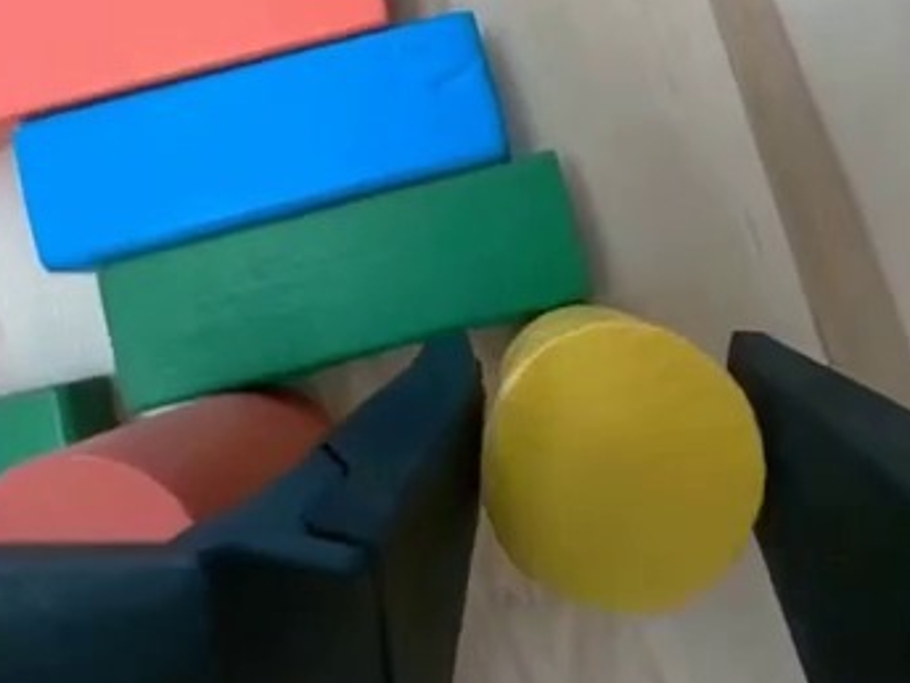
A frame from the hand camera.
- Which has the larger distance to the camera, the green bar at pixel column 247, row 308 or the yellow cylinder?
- The green bar
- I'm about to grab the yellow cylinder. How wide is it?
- Approx. 29mm
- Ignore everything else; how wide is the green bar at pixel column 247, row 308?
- Approx. 23mm
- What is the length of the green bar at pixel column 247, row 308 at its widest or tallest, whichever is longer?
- Approx. 74mm
